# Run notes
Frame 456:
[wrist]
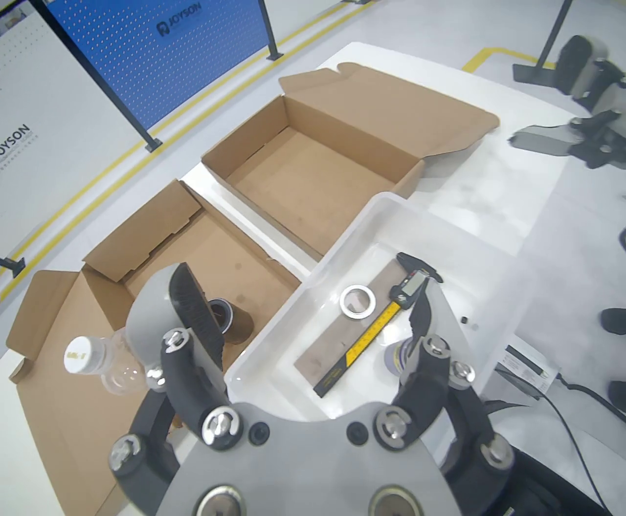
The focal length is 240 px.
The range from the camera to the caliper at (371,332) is 12.4 inches.
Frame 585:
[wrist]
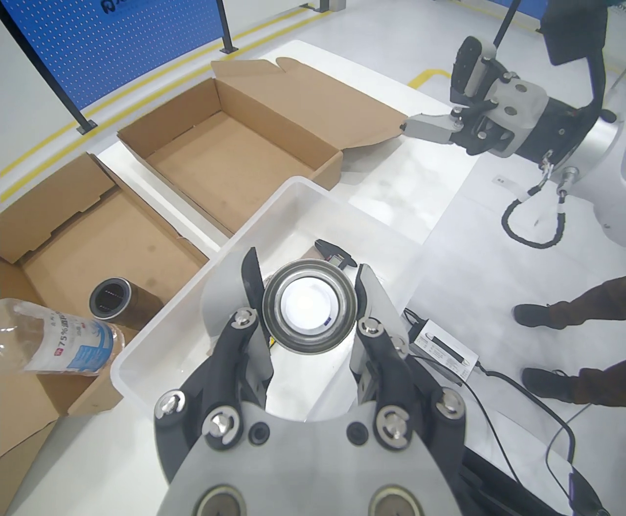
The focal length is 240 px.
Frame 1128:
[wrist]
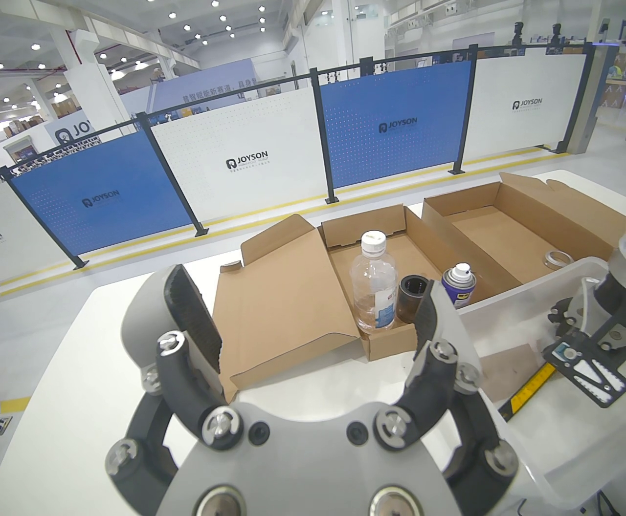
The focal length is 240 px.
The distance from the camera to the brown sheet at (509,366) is 12.5 inches.
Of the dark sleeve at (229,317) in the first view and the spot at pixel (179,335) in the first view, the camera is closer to the spot at pixel (179,335) in the first view.
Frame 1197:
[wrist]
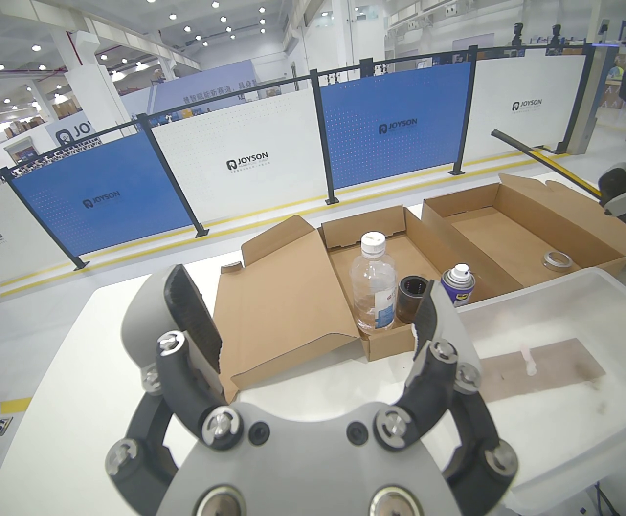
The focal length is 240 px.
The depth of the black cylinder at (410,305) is 14.4 inches.
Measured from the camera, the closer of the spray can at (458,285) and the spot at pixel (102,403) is the spray can at (458,285).
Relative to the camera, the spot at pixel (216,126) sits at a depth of 78.8 inches.
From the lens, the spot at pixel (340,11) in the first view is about 91.6 inches away.
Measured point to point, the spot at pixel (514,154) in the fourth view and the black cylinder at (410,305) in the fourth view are 135.3 inches apart.
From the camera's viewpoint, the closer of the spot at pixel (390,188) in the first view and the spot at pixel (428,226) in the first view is the spot at pixel (428,226) in the first view.
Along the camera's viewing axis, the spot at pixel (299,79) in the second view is 21.1 inches out.
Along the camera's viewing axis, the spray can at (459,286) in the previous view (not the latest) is 12.7 inches out.
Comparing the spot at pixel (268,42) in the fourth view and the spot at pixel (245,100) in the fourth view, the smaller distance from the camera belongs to the spot at pixel (245,100) in the fourth view.
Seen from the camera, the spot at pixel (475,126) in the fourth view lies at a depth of 90.2 inches.
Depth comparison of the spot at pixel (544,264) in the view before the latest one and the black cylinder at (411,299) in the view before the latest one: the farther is the spot at pixel (544,264) in the view before the latest one.
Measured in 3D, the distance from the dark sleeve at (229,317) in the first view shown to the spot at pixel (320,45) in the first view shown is 111.2 inches.
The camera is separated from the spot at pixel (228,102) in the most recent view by 79.7 inches.
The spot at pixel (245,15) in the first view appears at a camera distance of 71.6 inches.
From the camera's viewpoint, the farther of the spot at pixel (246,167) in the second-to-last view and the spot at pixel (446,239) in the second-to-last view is the spot at pixel (246,167) in the second-to-last view.
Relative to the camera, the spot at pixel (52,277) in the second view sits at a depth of 13.1 inches.
